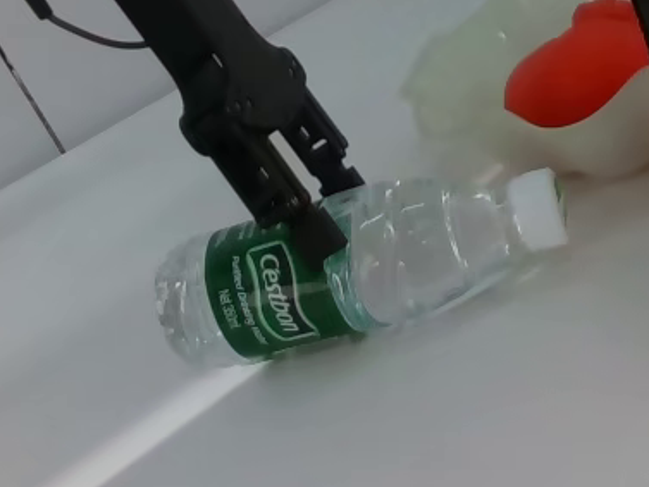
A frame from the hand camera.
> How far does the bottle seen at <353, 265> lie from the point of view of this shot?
About 16.0 in.
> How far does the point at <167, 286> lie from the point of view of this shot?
About 17.8 in.
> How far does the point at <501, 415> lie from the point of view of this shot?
About 14.6 in.
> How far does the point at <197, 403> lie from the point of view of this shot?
About 18.4 in.
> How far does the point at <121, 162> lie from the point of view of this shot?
About 32.4 in.
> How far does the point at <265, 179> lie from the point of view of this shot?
About 15.3 in.
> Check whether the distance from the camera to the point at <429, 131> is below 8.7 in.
Nope.
